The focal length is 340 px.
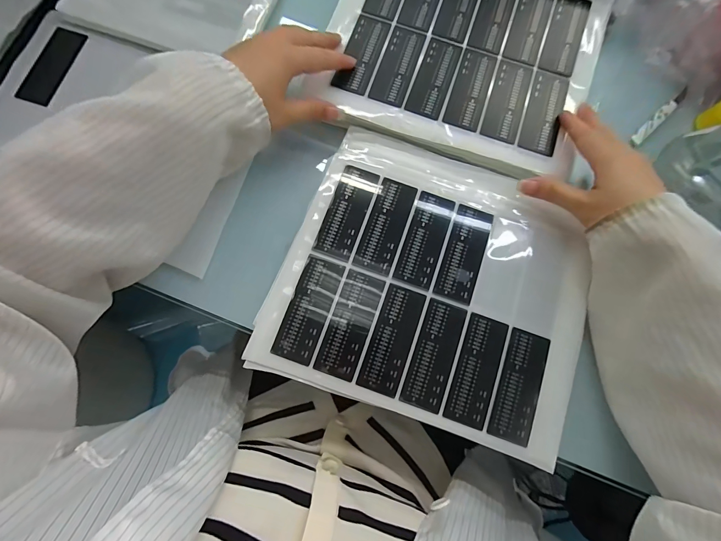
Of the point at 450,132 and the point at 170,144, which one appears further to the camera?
the point at 450,132

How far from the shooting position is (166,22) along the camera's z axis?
1.187 ft

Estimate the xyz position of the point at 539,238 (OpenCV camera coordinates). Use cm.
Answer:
(17.0, -3.1, 32.5)

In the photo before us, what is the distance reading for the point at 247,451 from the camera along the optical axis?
0.273 meters

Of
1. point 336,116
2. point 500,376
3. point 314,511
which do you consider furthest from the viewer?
point 336,116

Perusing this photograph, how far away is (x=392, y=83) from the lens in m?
0.342

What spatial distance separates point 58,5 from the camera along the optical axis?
1.183ft

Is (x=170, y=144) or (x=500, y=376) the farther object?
(x=500, y=376)

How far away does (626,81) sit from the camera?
41.6 cm

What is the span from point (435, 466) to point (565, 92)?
16.39 inches

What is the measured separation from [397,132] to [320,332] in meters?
0.206

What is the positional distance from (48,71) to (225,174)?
0.229m

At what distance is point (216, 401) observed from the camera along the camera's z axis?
0.329m

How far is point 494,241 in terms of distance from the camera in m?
0.323

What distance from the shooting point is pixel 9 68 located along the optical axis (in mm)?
352

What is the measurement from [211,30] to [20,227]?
27.6cm

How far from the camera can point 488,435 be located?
0.285 meters

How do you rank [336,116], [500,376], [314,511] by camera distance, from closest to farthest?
[314,511] < [500,376] < [336,116]

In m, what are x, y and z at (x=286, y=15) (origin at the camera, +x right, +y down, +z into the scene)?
(-0.083, -0.287, 0.385)

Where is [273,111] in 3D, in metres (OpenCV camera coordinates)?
(-0.073, -0.133, 0.287)

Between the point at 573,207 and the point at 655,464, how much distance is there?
8.22 inches

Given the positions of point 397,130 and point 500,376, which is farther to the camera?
point 397,130

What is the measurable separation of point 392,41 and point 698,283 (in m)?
0.337
